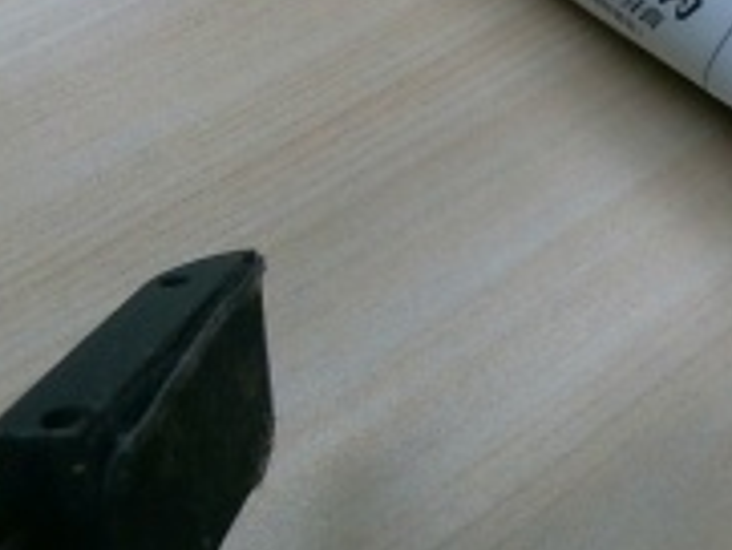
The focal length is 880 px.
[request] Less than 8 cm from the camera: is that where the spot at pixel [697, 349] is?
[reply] no
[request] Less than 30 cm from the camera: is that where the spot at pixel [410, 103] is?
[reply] yes
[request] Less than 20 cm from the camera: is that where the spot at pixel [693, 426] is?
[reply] yes
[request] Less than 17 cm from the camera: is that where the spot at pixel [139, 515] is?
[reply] yes
